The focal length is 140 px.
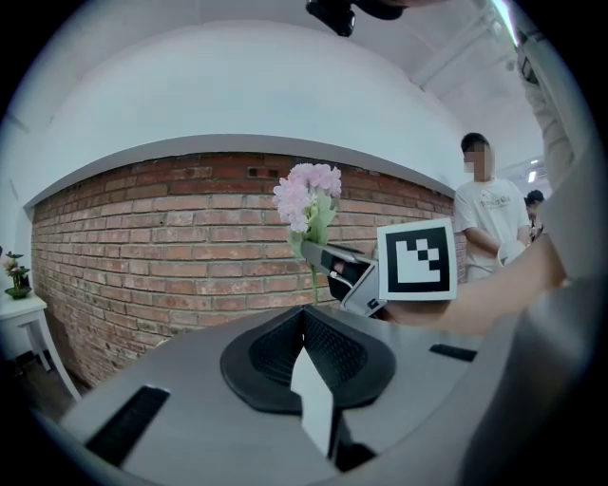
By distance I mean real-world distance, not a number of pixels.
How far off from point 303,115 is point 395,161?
40.6cm

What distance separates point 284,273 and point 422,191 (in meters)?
0.97

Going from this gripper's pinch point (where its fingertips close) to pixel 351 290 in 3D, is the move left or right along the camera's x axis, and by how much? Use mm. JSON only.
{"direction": "right", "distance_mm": 39}

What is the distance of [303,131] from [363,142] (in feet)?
0.75

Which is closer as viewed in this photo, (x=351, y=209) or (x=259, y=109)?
(x=259, y=109)

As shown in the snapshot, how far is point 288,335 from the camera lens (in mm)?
85

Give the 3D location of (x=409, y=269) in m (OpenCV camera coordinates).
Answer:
(0.085, 0.023, 0.097)

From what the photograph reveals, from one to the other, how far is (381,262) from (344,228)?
46.7 cm

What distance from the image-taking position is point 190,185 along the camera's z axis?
42.6cm

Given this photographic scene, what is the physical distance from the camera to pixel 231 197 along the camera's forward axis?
1.520 ft

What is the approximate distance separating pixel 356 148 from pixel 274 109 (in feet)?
1.02

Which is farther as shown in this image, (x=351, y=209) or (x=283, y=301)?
(x=351, y=209)

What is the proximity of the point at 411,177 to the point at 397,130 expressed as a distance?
0.790ft

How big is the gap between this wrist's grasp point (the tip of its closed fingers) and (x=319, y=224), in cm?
12.5

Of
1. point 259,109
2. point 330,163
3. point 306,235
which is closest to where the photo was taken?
point 306,235

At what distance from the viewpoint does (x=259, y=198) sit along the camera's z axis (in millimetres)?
488

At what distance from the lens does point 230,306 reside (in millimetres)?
433

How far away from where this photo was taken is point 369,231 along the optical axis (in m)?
0.59

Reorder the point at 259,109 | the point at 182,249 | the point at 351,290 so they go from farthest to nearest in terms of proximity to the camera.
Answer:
the point at 182,249, the point at 259,109, the point at 351,290

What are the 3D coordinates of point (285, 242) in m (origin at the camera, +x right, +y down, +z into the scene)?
(-0.059, 0.008, 0.499)

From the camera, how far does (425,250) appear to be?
9.0 cm

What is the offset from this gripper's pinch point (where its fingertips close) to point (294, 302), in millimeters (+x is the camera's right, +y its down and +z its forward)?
(-38, 170, 378)

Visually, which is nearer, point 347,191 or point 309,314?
point 309,314

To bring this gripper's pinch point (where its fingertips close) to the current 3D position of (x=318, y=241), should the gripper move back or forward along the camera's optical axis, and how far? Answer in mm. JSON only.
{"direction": "forward", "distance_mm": 101}

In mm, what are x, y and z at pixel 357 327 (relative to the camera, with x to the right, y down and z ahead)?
(31, 50, 71)

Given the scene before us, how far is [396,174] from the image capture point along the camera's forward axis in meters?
0.59

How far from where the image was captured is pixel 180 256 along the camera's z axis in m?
0.40
